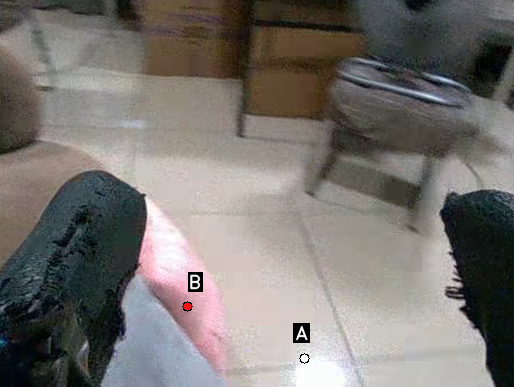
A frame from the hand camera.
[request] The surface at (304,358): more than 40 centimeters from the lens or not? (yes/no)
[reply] Yes
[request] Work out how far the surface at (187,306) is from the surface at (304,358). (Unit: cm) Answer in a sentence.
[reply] I'd say 37.8 centimeters.
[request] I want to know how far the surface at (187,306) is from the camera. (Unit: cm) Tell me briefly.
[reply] 80.9 centimeters or so.
